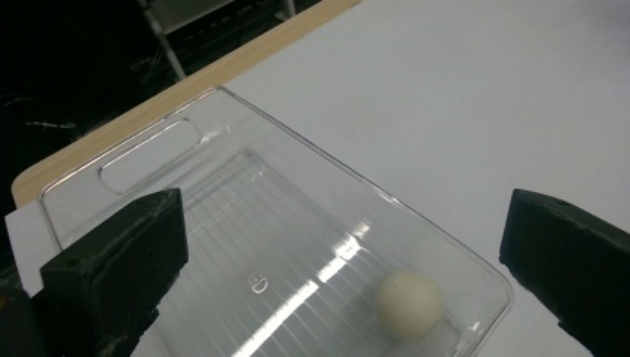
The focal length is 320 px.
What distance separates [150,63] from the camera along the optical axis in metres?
1.870

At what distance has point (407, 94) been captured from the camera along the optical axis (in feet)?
1.163

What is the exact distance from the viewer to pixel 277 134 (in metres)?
0.344

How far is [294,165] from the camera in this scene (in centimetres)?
31.3

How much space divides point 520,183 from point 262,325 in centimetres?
23.3

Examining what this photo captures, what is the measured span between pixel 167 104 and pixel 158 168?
0.445ft

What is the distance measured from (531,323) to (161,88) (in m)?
1.861

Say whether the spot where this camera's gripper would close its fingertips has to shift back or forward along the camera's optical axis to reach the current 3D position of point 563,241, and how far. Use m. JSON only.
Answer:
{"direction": "back", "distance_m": 0.042}

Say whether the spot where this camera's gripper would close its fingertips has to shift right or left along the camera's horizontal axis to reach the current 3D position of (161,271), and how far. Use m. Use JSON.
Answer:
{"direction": "left", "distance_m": 0.045}

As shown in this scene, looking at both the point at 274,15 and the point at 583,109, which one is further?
the point at 274,15

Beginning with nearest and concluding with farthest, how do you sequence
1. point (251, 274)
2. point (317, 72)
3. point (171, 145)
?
1. point (251, 274)
2. point (171, 145)
3. point (317, 72)

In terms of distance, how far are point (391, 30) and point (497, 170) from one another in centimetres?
26.0

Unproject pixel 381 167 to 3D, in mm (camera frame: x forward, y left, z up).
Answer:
(297, -61, 10)

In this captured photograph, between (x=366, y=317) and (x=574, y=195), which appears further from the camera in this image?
(x=574, y=195)

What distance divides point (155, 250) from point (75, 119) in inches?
65.97

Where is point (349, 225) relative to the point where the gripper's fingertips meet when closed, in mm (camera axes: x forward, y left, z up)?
(150, -19, -31)

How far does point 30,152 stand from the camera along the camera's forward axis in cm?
112.2

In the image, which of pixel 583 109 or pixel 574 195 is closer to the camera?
pixel 574 195

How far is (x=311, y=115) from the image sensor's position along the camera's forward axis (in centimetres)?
35.5

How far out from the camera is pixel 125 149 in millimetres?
254

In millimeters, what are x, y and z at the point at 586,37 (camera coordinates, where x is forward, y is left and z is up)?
(372, -315, 163)

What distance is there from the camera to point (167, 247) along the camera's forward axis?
0.076m

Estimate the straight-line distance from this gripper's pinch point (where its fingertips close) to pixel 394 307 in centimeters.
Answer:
10.1

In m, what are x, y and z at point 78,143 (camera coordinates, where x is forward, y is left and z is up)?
(0.418, 0.310, 0.046)

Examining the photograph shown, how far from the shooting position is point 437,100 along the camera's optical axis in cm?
34.2

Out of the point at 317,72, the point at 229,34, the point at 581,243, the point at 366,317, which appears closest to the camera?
the point at 581,243

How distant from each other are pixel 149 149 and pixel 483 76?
0.381 metres
